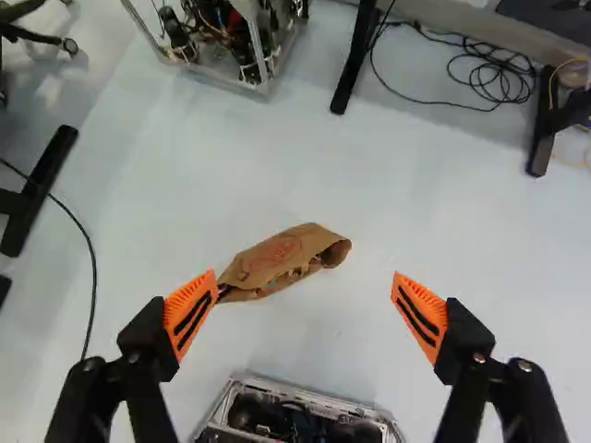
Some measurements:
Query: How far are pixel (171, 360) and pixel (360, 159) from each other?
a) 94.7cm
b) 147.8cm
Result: a)
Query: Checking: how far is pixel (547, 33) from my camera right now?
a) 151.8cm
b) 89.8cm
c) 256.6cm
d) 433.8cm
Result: b)
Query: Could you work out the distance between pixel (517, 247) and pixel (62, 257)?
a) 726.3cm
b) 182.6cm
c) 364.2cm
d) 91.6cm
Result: b)
